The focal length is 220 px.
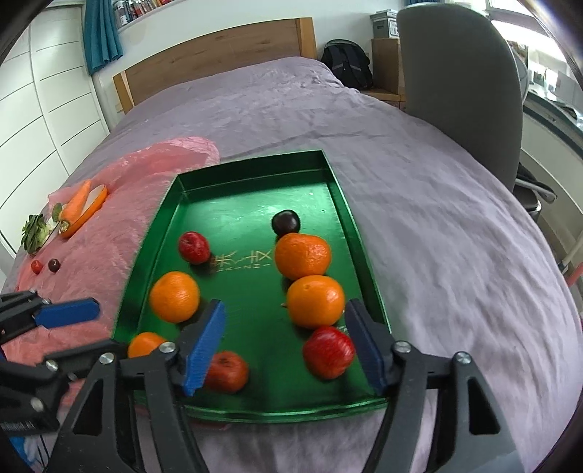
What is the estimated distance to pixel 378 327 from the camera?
0.09 meters

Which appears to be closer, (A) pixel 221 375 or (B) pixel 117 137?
(A) pixel 221 375

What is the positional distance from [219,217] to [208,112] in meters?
0.65

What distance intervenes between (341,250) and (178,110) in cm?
105.3

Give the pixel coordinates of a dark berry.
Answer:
(54,265)

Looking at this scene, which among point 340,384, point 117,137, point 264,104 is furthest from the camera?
point 117,137

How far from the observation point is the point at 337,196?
232 millimetres

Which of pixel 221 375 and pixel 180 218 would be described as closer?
pixel 221 375

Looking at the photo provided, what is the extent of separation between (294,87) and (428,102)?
0.64 m

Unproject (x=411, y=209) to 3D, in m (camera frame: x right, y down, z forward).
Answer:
(0.141, -0.039, 0.220)

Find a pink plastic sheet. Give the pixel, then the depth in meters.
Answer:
(120, 226), 0.272 meters

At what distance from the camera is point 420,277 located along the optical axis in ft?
0.55

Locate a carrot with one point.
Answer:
(75,202)

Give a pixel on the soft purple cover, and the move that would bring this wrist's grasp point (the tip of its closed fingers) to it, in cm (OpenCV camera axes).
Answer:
(437, 218), offset (16.6, -6.4, 7.3)

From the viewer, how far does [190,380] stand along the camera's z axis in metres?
0.06

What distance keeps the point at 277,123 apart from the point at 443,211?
0.42 metres

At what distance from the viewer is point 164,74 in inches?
43.79

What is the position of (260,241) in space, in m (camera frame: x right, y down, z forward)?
(-0.025, -0.003, 0.230)

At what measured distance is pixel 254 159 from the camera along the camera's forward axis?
0.969 feet

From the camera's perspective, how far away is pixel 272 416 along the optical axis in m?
0.11

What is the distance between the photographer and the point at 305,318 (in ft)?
0.48

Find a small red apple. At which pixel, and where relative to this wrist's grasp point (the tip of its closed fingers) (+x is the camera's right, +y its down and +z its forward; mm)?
[194, 247], offset (-88, -33, 74)

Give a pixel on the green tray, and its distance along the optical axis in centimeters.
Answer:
(249, 315), 17.5 centimeters
